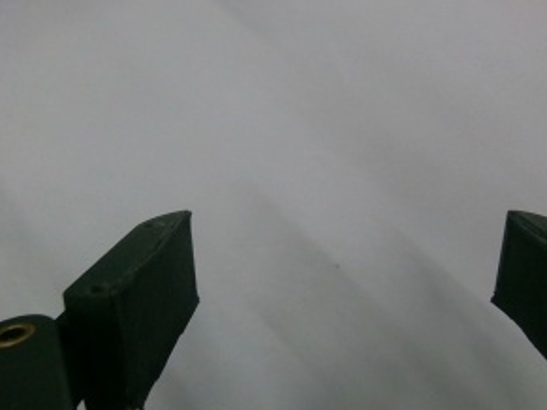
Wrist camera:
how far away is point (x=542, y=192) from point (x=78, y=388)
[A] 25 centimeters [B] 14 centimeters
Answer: [B]
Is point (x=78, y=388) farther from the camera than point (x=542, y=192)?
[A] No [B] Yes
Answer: [A]
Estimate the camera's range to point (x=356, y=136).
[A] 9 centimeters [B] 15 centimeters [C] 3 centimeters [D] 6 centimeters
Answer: [B]
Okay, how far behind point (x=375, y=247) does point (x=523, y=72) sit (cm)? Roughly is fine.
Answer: 2 centimeters
